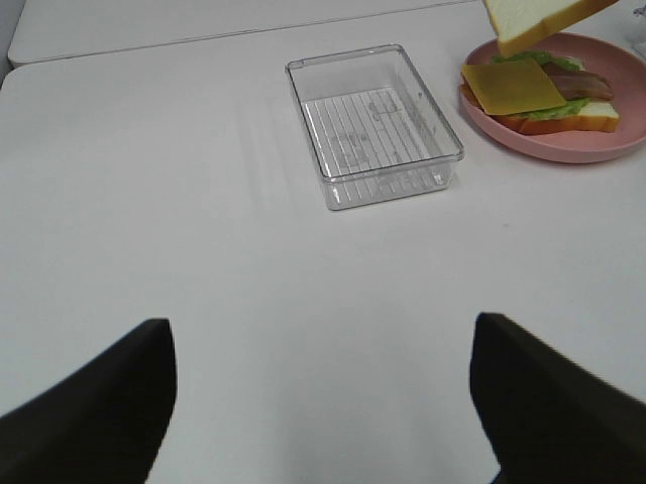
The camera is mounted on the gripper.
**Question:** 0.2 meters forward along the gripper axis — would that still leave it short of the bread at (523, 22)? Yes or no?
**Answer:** yes

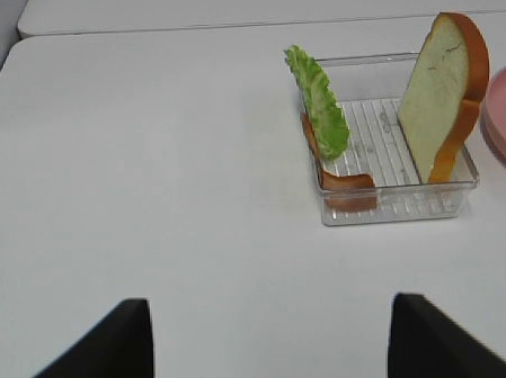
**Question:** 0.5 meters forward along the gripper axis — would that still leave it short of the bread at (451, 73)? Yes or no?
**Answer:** no

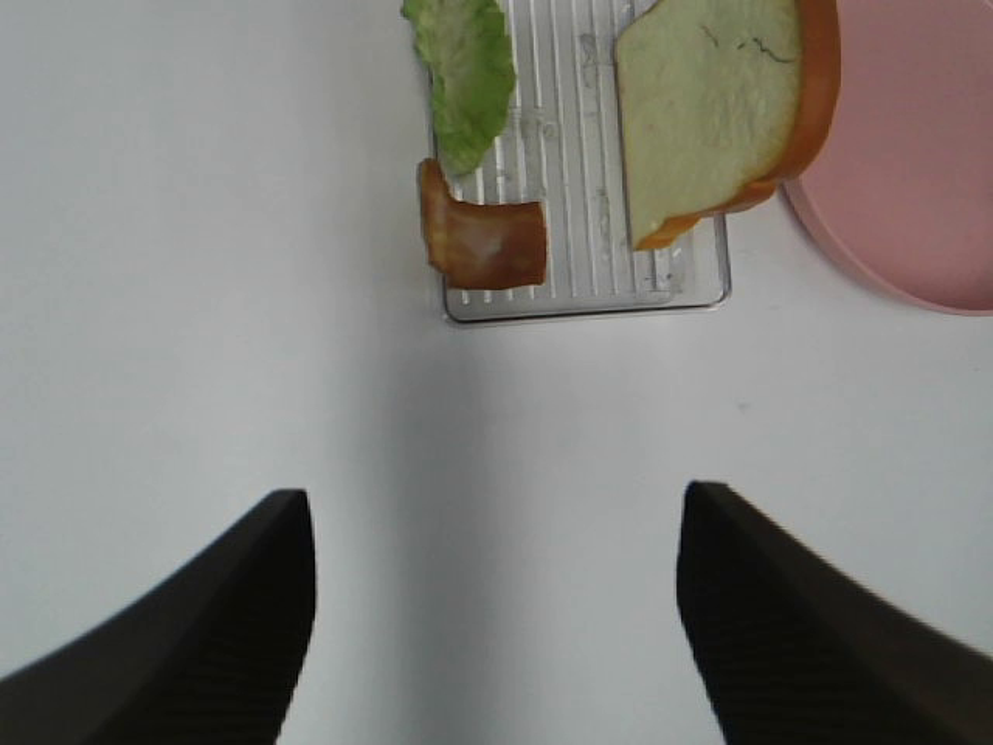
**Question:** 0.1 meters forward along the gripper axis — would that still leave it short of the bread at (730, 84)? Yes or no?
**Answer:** yes

